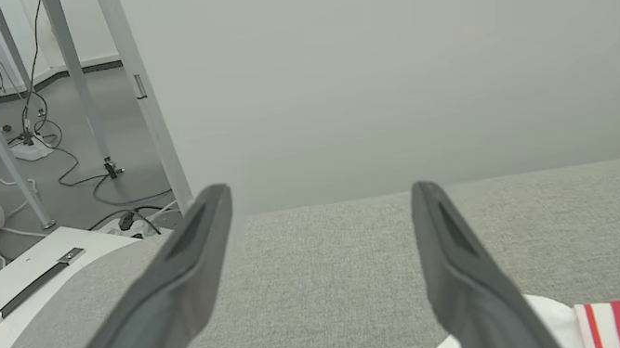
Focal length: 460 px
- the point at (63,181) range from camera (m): 1.410
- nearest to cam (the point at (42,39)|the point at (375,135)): point at (375,135)
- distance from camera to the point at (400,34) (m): 0.524
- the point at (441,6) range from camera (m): 0.503
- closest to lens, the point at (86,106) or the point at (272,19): point at (272,19)
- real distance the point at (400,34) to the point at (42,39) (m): 2.609
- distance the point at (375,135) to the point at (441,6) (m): 0.174
